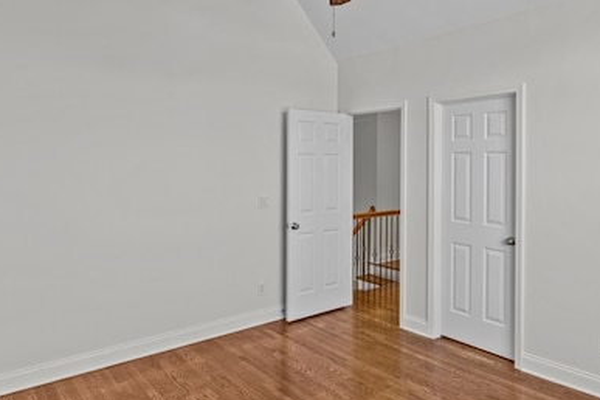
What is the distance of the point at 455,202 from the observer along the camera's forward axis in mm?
4104

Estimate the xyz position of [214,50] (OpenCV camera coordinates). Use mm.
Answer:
(-756, -1348, 4184)

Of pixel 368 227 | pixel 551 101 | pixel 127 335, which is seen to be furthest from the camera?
pixel 368 227

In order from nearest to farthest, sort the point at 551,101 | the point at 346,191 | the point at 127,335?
the point at 551,101
the point at 127,335
the point at 346,191

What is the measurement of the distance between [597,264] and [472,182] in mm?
1158

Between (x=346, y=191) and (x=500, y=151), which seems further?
(x=346, y=191)

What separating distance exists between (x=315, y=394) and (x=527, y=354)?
5.33 ft

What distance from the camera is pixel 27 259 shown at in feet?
11.3

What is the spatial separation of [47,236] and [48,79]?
3.68 feet

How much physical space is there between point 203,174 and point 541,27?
117 inches

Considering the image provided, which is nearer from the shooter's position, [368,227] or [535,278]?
[535,278]

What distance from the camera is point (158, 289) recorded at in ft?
13.2

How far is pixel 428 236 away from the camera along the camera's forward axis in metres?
4.25

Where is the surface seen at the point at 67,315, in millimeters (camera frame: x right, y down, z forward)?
(-1697, 835, 3627)

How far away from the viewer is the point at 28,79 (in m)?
3.36

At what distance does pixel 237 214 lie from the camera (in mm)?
4453

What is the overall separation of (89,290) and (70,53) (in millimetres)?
1775

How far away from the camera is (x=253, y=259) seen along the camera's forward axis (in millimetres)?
4593

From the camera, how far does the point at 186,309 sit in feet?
13.8

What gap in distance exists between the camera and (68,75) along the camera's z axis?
351 centimetres

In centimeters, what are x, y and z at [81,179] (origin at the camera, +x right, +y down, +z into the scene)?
(-162, -17, 361)

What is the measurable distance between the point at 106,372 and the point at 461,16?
3.94 metres

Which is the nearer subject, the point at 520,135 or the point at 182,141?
the point at 520,135
